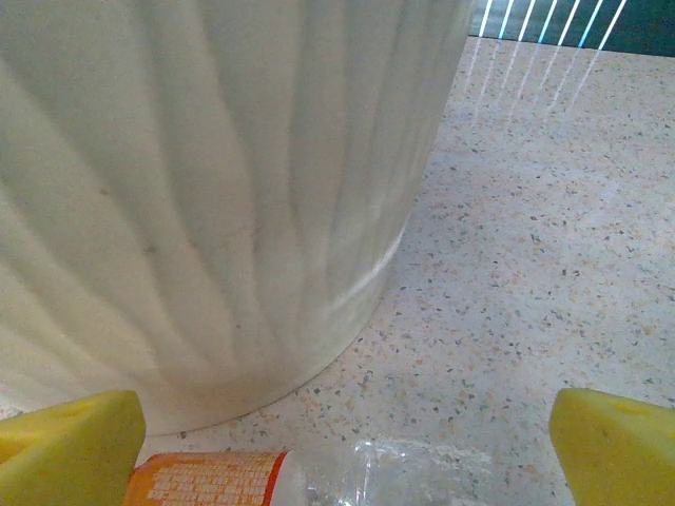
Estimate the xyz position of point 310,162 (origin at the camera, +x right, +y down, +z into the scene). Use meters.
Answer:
(-0.005, -0.018, 0.077)

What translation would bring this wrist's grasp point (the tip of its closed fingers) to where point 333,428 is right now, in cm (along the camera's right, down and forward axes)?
(-0.3, 3.3, 7.0)

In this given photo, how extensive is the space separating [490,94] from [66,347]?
1.092 feet

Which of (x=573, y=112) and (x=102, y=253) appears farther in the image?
(x=573, y=112)

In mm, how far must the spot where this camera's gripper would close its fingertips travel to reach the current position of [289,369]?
58

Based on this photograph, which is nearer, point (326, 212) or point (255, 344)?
point (326, 212)

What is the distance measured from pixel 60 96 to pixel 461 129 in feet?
0.93

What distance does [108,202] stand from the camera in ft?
0.20

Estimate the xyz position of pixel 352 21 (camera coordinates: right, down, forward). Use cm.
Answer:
(0.2, -3.5, 6.1)

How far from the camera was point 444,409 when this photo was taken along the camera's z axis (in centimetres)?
16.8

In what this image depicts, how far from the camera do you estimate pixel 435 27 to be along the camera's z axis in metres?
0.08

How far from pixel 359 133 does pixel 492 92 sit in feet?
0.96

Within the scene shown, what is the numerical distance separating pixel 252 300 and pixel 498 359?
12.9 centimetres

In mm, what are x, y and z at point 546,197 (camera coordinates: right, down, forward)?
(127, -37, 251)

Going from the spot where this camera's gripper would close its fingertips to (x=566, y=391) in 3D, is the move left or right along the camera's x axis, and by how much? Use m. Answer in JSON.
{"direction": "right", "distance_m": 0.048}

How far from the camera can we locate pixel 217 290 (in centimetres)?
9.0

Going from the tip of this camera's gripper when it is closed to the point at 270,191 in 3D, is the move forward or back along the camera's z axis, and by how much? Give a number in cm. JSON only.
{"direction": "back", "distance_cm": 1.8}

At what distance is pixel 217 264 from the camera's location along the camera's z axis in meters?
0.08

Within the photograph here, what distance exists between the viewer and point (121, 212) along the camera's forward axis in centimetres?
6.3

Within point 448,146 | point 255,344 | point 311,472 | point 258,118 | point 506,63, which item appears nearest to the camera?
point 258,118

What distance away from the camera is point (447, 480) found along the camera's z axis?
15.2 cm

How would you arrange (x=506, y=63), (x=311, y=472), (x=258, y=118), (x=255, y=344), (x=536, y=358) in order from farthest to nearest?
(x=506, y=63)
(x=536, y=358)
(x=311, y=472)
(x=255, y=344)
(x=258, y=118)

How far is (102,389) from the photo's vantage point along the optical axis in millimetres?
112

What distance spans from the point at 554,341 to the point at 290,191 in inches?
6.43

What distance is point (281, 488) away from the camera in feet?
0.35

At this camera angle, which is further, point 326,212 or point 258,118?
point 326,212
